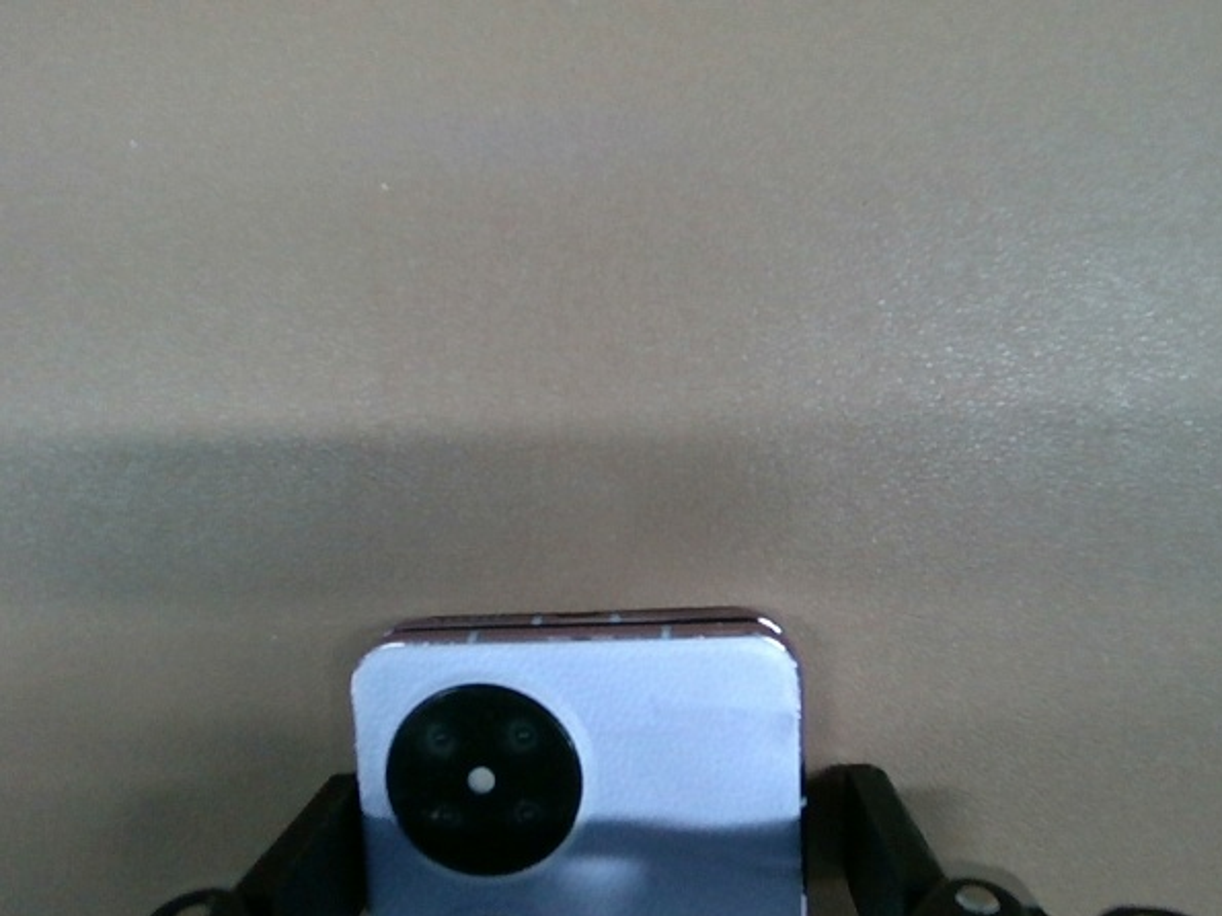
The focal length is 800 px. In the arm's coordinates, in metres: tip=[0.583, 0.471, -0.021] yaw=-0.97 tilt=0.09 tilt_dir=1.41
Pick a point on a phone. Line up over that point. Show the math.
Phone: at (580, 812)
Going straight down, the gripper lands at: (609, 785)
Offset right in the picture ≈ 0.000 m
Offset up in the picture ≈ 0.010 m (as if seen from straight overhead; perspective puts the point's pixel below the landing spot)
Picture right, in the arm's axes = (cos(yaw), sin(yaw)) = (cos(-0.97), sin(-0.97)) = (0.565, -0.825)
Picture up, in the arm's axes = (-sin(yaw), cos(yaw)) = (0.825, 0.565)
Move = offset right * picture right + offset up * picture up = 0.000 * (0.565, -0.825) + 0.010 * (0.825, 0.565) = (0.008, 0.006) m
New position = tip + move = (0.583, 0.471) + (0.008, 0.006) = (0.591, 0.477) m
Distance to move = sqrt(0.008^2 + 0.006^2) = 0.010 m
Lined up already (within 0.02 m)? 0.010 < 0.02, so yes
